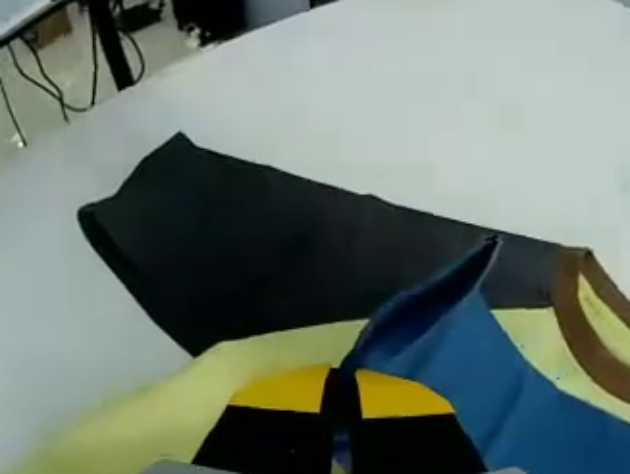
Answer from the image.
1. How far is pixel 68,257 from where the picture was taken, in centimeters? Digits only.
31.7
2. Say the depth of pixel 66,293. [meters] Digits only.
0.294
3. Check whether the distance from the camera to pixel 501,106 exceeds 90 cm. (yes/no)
No.
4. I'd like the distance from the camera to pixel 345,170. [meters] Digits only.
0.341
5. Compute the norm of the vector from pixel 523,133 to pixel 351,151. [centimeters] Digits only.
17.5
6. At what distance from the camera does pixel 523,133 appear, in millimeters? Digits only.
355
